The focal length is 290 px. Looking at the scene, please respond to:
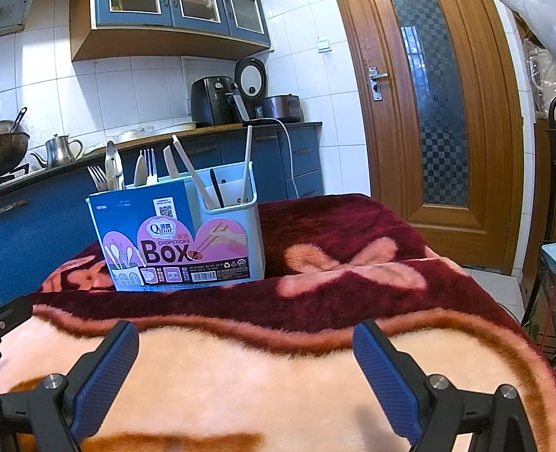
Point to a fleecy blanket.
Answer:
(253, 390)

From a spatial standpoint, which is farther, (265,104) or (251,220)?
(265,104)

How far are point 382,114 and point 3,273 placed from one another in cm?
163.1

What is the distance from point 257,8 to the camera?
54.12 inches

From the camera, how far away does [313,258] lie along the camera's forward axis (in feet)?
1.12

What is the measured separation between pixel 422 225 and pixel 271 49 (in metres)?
1.35

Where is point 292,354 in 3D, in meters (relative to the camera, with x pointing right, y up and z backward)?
(0.011, -0.085, -0.176)

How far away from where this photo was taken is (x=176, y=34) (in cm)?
102.3

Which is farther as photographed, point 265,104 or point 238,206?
point 265,104

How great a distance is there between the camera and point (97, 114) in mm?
1021

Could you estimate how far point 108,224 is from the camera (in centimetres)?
26.4

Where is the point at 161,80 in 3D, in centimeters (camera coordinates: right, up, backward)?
(-58.6, 78.3, -126.7)

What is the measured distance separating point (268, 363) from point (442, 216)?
4.706ft

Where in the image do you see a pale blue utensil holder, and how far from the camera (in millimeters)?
[225,233], 271 millimeters

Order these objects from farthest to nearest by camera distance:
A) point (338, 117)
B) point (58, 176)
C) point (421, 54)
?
point (338, 117)
point (421, 54)
point (58, 176)

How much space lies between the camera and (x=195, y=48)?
4.195 ft

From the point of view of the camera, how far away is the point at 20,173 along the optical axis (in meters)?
0.62

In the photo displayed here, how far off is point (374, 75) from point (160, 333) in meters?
1.48

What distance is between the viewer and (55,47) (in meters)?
0.78

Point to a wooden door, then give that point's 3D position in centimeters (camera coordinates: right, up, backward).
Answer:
(424,99), at (73.7, 62.6, -116.8)
